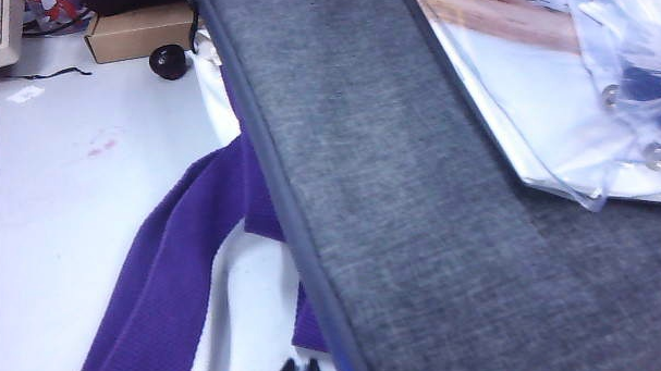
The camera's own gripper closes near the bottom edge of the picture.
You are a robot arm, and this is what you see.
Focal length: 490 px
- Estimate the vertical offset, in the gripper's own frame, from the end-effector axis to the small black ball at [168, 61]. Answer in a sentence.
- The up/down move of the end effector in its own frame that lines it up with the small black ball at [168, 61] is 0.053 meters down.
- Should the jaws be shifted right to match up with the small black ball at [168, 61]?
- No
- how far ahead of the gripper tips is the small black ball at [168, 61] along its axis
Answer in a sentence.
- The fingertips would draw even with the small black ball at [168, 61] after a forward move of 0.336 meters.
